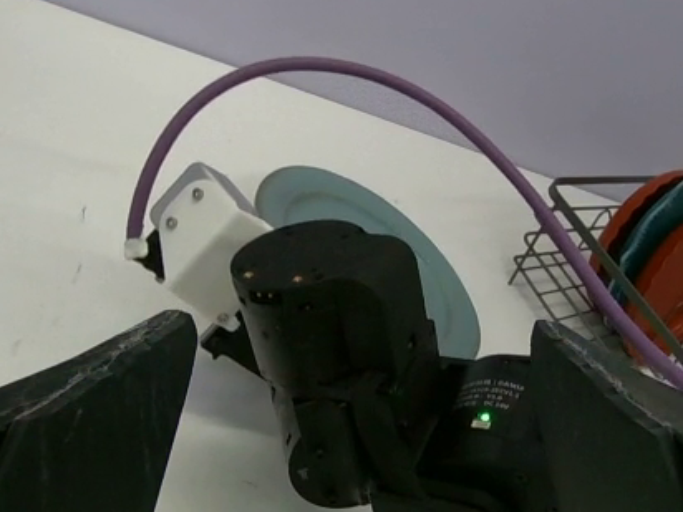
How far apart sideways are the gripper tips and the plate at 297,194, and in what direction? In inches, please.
left: 2.8

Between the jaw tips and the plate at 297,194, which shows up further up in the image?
the plate at 297,194

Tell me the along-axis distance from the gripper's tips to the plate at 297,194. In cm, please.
31.5

